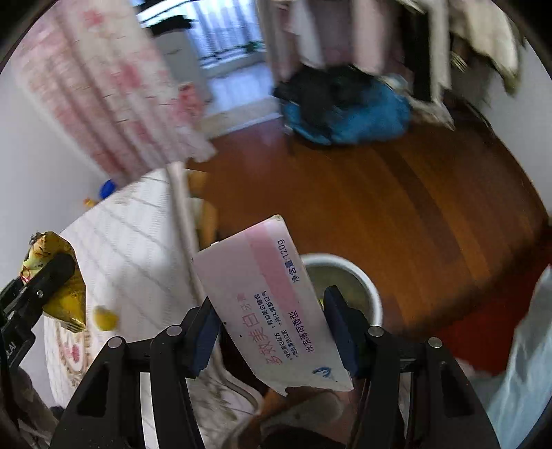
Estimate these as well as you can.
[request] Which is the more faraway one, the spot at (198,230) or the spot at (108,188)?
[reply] The spot at (108,188)
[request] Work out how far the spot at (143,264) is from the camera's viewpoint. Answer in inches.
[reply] 12.5 inches
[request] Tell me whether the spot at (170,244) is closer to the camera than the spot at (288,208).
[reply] Yes
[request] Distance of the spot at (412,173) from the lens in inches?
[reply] 31.2 inches
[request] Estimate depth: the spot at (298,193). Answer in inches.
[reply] 33.6 inches
